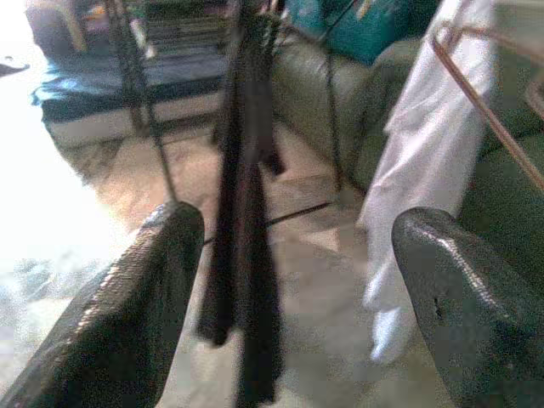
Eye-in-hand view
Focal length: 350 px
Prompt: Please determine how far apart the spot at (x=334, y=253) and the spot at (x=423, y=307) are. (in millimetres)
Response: roughly 1020 mm

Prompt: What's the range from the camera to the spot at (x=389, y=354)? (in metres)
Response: roughly 0.856 m

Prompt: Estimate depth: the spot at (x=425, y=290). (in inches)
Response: roughly 3.3 in

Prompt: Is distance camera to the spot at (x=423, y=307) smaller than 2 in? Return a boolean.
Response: false

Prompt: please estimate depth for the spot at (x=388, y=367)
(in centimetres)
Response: roughly 85.5 cm

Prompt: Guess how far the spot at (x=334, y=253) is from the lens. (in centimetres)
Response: roughly 108.5 cm

